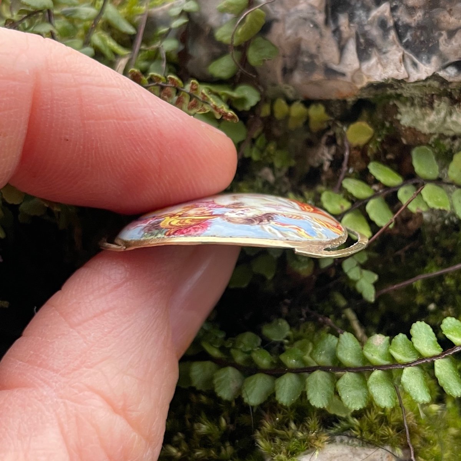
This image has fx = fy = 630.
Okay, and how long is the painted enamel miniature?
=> ~1.5 in
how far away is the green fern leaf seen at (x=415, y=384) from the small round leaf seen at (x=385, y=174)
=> ~1.5 in
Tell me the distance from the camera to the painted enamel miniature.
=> ~3.4 in
